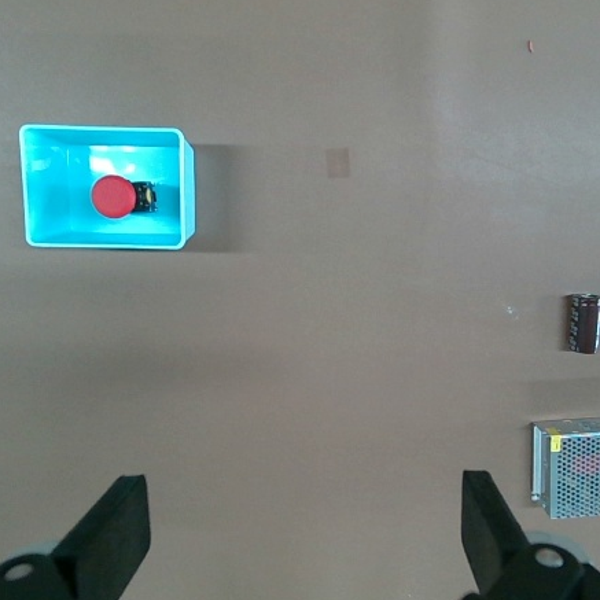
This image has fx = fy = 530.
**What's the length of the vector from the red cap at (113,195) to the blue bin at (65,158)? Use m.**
0.110 metres

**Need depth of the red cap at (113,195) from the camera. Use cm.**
47.7 centimetres

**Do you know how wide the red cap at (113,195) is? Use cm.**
3.8 centimetres

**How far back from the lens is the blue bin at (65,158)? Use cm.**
53.9 centimetres

